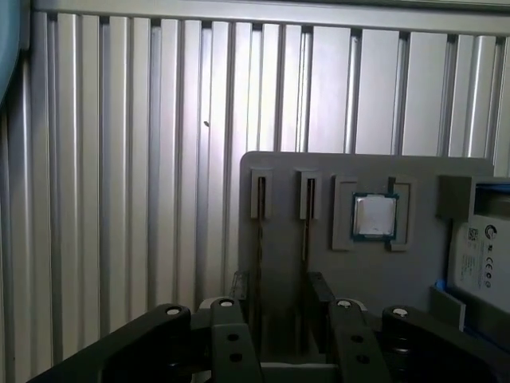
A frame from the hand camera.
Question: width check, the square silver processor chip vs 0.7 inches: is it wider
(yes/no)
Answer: Yes.

